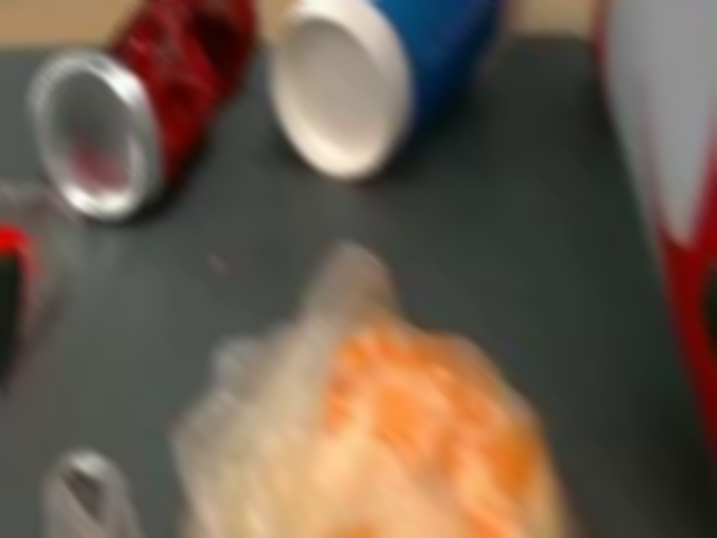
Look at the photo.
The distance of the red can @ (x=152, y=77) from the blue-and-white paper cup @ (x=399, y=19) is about 10 cm.
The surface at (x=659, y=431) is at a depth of 23 cm.
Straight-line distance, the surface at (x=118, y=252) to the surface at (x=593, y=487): 18 cm.
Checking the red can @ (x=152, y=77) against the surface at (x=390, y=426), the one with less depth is the surface at (x=390, y=426).
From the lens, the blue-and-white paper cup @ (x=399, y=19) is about 33 cm away.
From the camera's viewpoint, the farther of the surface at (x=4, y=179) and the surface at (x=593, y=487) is the surface at (x=4, y=179).
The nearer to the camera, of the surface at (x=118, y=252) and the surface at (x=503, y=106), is the surface at (x=118, y=252).
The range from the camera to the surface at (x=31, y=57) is 48 cm.
